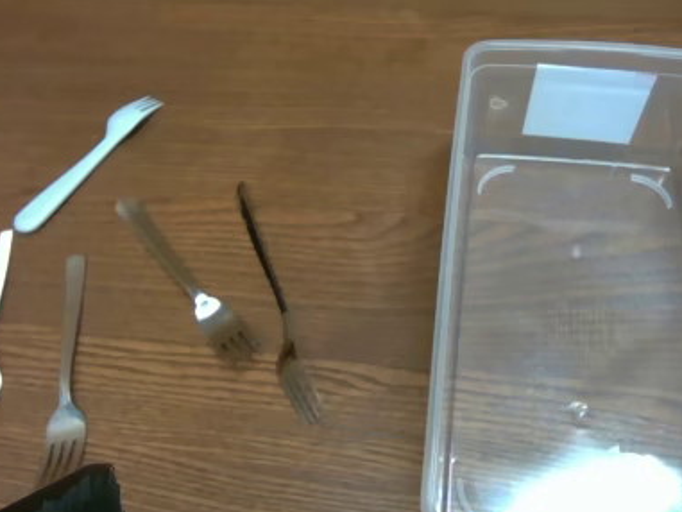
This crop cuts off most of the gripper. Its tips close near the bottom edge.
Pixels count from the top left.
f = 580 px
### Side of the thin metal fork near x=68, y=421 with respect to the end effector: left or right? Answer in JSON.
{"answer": "left"}

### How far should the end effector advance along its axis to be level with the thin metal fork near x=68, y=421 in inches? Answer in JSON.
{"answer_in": 8.5}

